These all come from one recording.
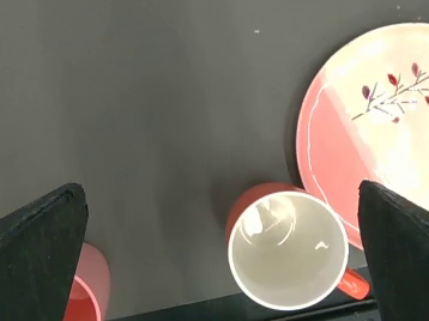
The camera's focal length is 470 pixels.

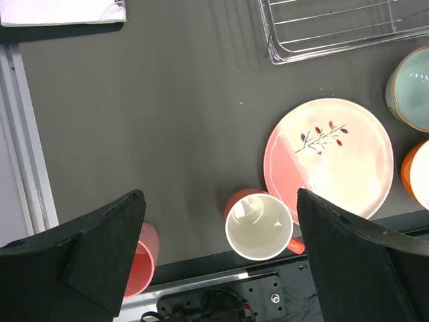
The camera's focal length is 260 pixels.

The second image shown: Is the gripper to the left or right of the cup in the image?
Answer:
right
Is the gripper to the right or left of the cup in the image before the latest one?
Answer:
left
